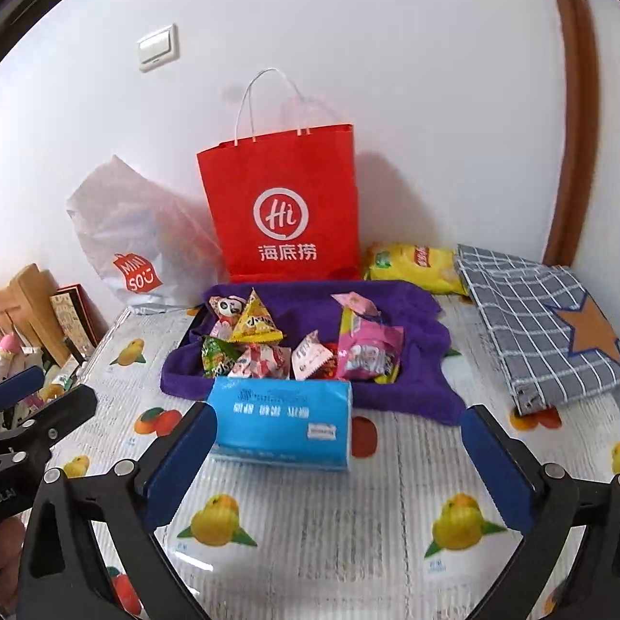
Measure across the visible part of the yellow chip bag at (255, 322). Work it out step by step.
Real size ≈ 6.4 cm
Endpoints: (240, 315), (283, 336)
Size in the image = √((283 - 240)² + (336 - 315)²) = 48 px
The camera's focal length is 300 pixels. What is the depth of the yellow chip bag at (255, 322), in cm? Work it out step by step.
Distance = focal length · real size / size in the image = 300 · 6.4 / 48 = 40.0 cm
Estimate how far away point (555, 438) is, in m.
0.267
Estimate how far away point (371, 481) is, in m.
0.269
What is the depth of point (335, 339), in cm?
42.1
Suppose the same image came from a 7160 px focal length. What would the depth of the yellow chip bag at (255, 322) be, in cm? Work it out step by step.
Distance = focal length · real size / size in the image = 7160 · 6.4 / 48 = 954.7 cm
